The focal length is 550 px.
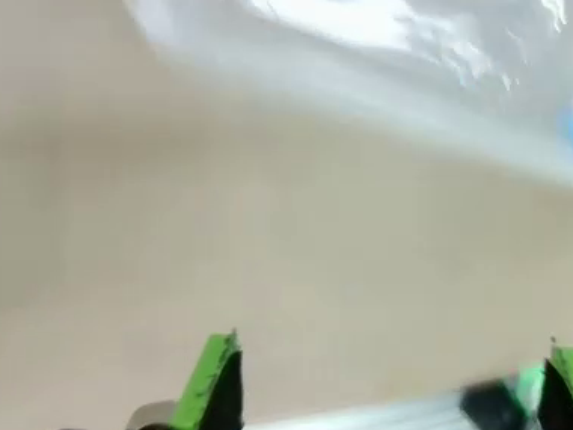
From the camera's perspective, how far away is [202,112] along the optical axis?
1.230 feet

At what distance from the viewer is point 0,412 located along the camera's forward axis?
42.1cm

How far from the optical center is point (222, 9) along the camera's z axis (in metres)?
0.35

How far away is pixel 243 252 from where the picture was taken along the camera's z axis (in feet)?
1.38

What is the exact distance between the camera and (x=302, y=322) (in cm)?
45.7

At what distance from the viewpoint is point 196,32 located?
353 mm

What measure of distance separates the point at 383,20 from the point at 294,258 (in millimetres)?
195

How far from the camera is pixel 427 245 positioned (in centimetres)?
45.8

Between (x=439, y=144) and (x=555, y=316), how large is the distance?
10.25 inches

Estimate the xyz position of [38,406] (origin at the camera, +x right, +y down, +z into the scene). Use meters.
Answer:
(-0.222, 0.164, 0.428)

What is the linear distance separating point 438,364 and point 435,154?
219 millimetres

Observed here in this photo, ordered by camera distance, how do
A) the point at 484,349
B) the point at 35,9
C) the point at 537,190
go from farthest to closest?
the point at 484,349
the point at 537,190
the point at 35,9

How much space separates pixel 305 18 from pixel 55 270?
0.26 meters

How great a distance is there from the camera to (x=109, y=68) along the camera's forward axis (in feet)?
1.15

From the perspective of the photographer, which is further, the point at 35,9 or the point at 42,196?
the point at 42,196

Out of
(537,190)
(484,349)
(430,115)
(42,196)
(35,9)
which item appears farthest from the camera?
(484,349)

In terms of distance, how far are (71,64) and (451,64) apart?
0.912ft

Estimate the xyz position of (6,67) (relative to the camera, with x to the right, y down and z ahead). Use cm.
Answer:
(-19.3, -9.9, 33.1)

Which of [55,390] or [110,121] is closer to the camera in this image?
[110,121]

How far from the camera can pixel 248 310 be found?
17.33 inches

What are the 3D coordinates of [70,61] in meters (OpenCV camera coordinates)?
(-0.148, -0.102, 0.341)

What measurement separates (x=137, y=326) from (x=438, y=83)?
0.30 meters
